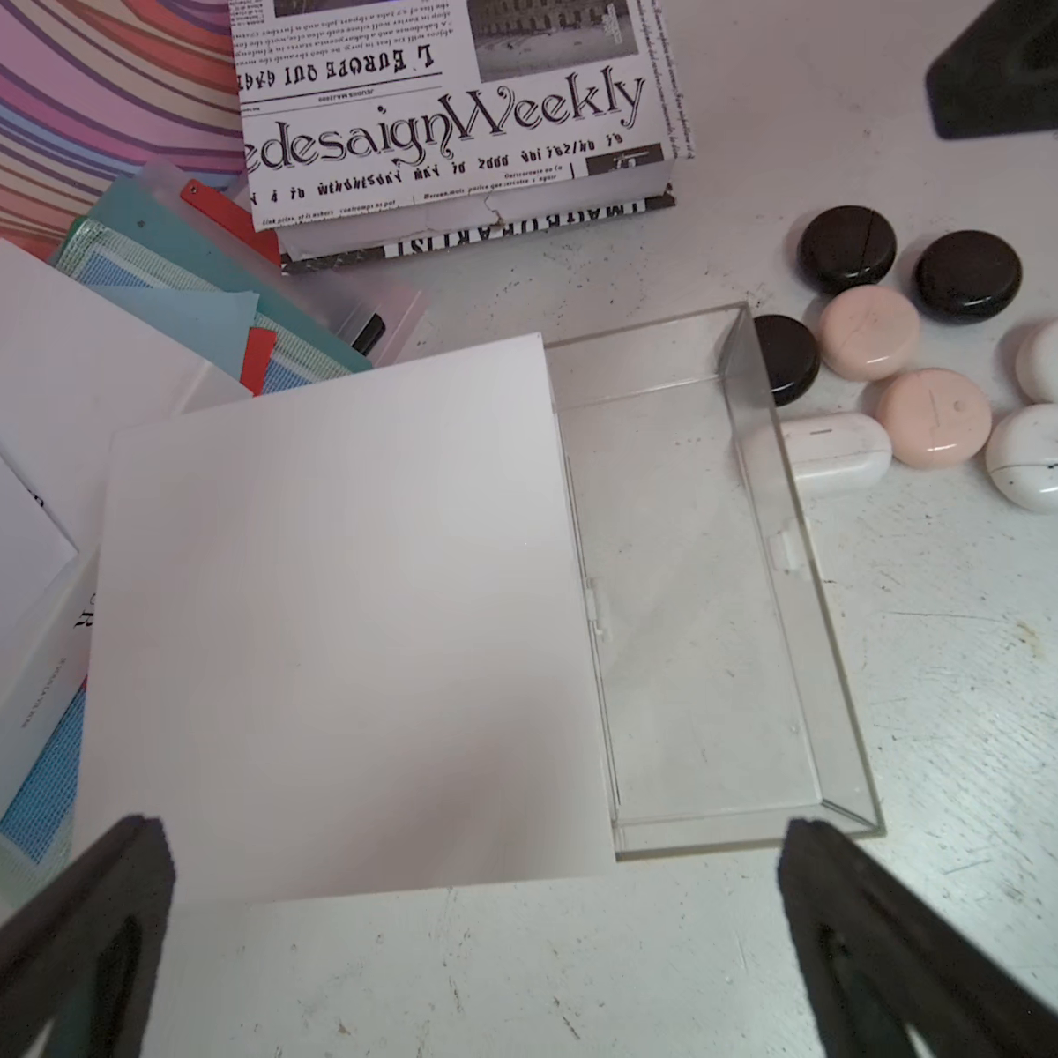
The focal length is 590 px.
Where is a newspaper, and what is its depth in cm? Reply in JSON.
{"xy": [402, 100], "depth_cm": 34.1}
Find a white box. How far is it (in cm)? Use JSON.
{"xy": [55, 368], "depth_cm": 32.0}
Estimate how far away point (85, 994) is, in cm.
7.5
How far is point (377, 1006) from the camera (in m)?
0.283
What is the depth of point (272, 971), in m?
0.296
